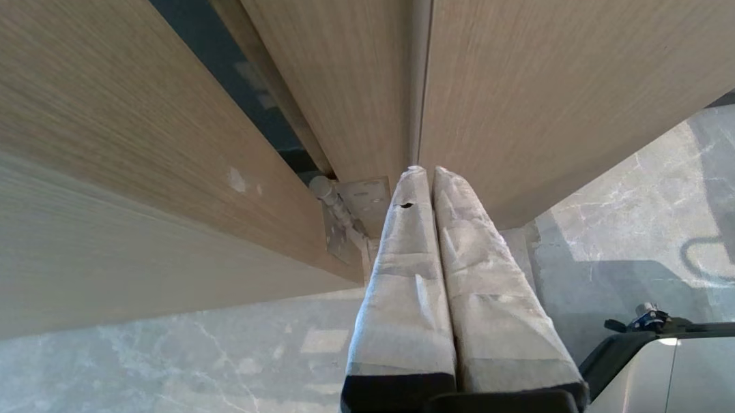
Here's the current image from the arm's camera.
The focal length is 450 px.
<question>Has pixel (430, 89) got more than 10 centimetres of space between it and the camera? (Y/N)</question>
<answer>Y</answer>
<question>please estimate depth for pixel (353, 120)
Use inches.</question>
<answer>around 10 inches</answer>
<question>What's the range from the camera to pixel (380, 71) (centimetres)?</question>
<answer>around 19 centimetres</answer>
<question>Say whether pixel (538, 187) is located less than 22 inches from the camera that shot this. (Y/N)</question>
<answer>Y</answer>
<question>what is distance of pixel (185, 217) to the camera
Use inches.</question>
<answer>around 5 inches</answer>
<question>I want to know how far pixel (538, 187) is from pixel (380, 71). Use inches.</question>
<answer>around 11 inches</answer>
